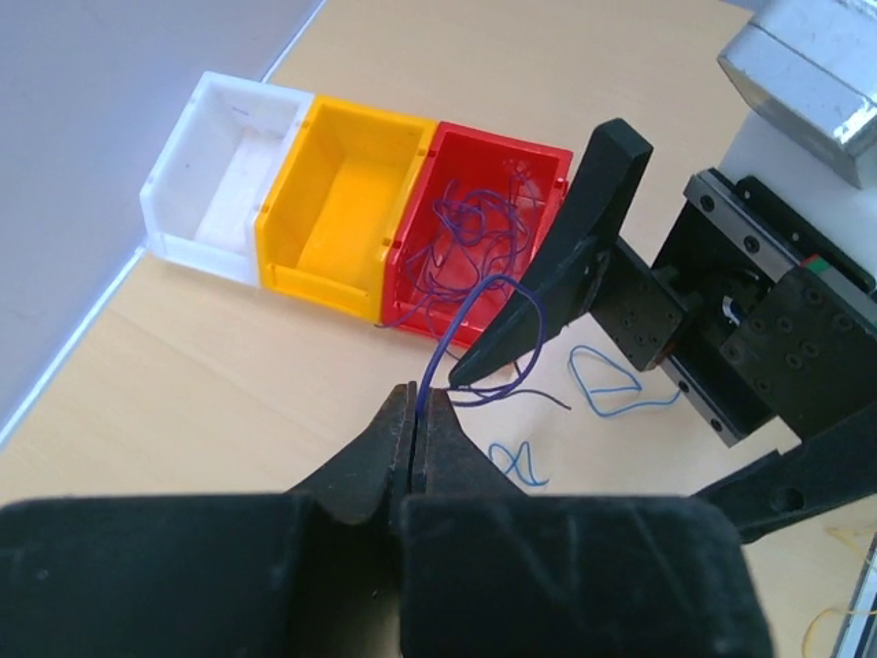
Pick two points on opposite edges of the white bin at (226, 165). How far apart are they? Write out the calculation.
Physical size ≈ 18.8 cm
Opposite edges: (190, 268), (245, 80)
Apparent size = √((245 - 190)² + (268 - 80)²) = 196 px
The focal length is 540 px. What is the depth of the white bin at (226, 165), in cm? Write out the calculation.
Depth = focal length × physical size / apparent size = 540 × 18.8 / 196 = 51.8 cm
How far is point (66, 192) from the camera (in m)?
0.457
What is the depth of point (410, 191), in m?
0.453
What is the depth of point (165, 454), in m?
0.494
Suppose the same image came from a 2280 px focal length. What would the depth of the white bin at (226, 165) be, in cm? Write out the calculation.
Depth = focal length × physical size / apparent size = 2280 × 18.8 / 196 = 218.7 cm
